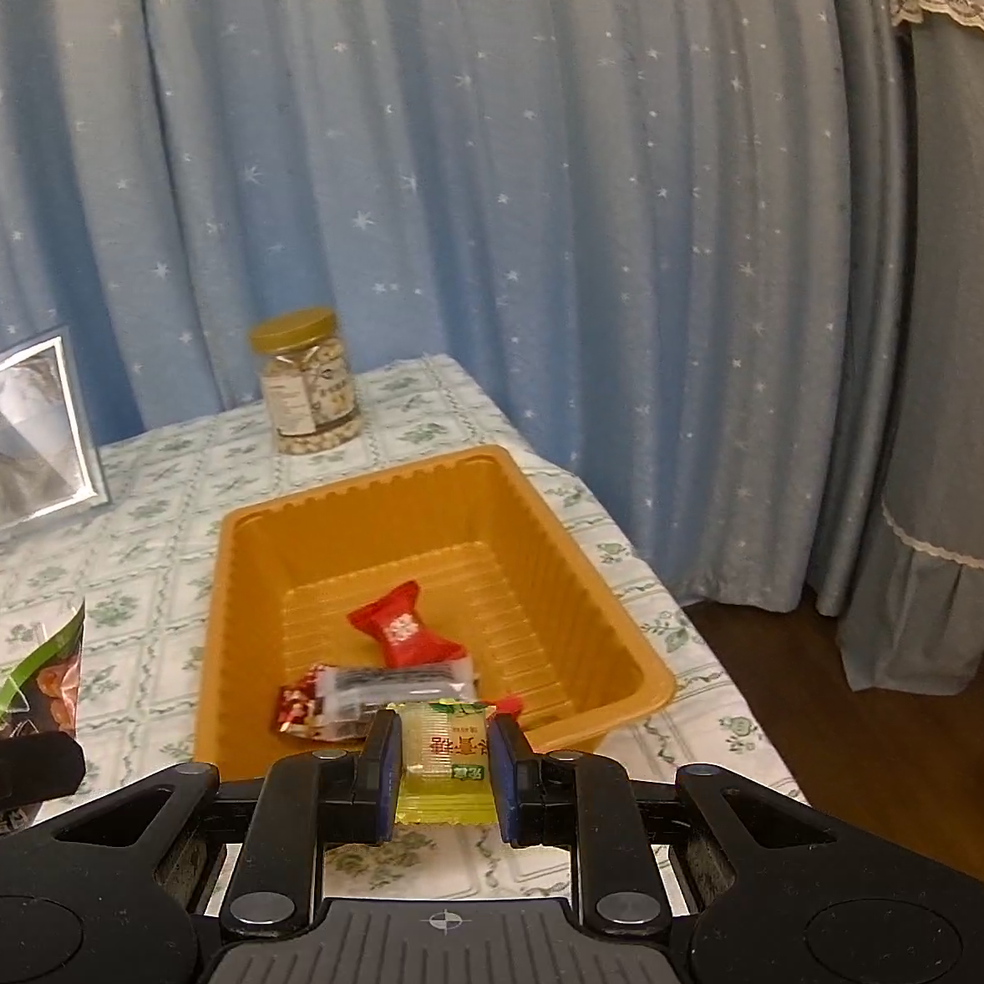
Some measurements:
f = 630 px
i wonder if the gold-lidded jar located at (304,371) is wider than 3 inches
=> yes
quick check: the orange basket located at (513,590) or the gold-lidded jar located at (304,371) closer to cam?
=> the orange basket
